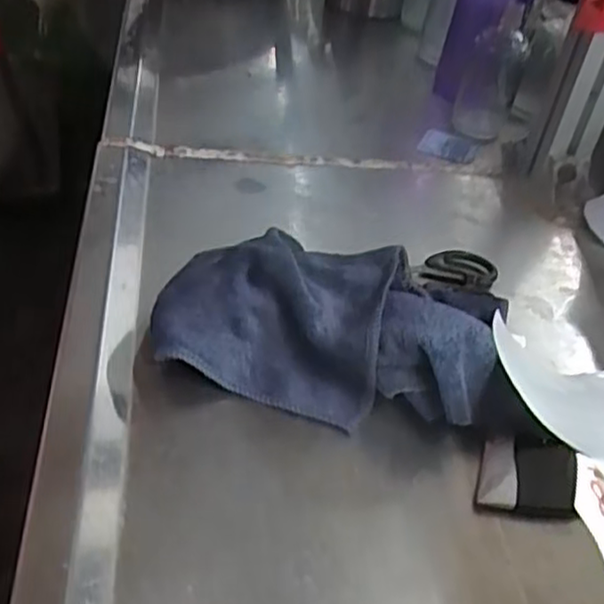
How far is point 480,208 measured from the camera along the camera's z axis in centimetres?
61.3

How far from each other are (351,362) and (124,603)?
6.83 inches

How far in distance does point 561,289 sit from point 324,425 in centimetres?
23.4

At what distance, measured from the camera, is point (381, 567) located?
13.96 inches

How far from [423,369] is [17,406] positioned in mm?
887

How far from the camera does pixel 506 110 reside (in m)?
0.693

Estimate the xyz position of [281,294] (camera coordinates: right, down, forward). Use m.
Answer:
(-0.012, -0.004, 0.420)

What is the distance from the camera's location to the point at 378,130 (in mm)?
802

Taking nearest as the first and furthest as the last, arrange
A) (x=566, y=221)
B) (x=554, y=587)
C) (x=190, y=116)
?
(x=554, y=587) → (x=566, y=221) → (x=190, y=116)

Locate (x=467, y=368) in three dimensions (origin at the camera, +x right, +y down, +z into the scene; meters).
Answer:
(0.092, 0.037, 0.397)

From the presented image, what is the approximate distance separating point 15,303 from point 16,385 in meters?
0.322

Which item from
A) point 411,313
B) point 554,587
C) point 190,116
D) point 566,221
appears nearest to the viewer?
point 554,587

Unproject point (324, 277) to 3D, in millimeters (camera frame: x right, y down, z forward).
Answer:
(14, -16, 449)

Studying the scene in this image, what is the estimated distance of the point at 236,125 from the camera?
3.301 feet

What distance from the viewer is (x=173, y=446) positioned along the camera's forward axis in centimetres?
39.9

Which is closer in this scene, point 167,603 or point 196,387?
point 167,603

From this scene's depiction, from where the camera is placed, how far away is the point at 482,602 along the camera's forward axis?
35.3 cm

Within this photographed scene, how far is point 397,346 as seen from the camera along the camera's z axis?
0.402 meters

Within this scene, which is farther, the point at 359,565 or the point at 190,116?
the point at 190,116

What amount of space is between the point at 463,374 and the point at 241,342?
0.131m

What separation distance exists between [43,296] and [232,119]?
0.626 metres

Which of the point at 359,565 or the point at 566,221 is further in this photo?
the point at 566,221

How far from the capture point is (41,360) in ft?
3.879
